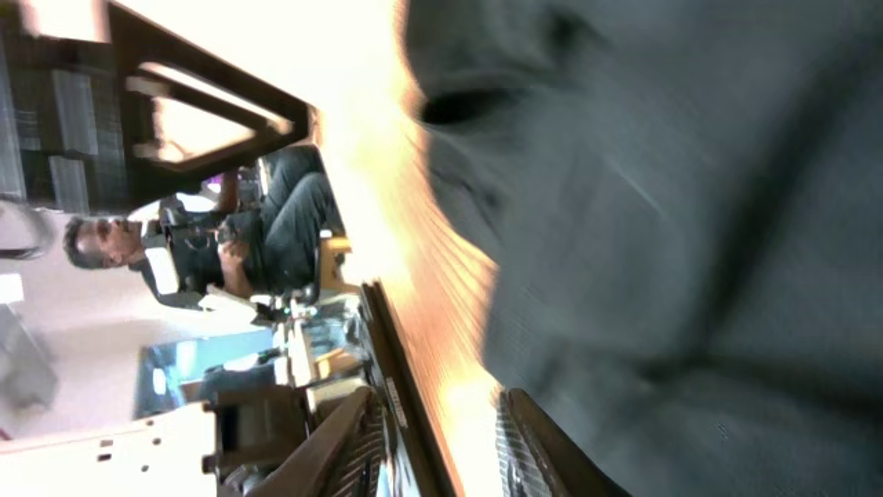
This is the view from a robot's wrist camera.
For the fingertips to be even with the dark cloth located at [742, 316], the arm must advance 1.3 in.
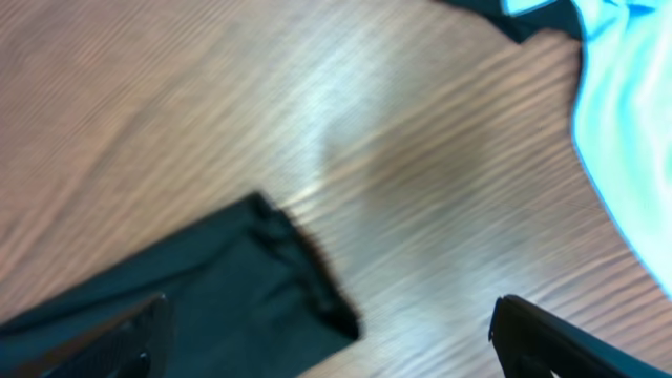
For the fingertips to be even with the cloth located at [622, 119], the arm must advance 5.5 in.
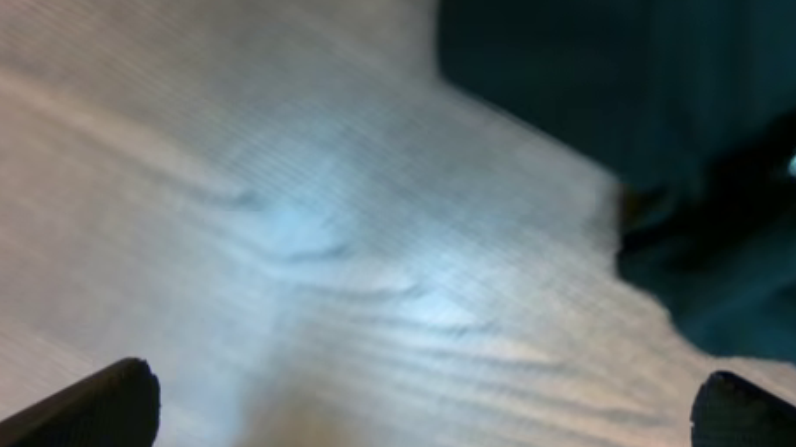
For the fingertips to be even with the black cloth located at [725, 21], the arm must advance 3.5 in.
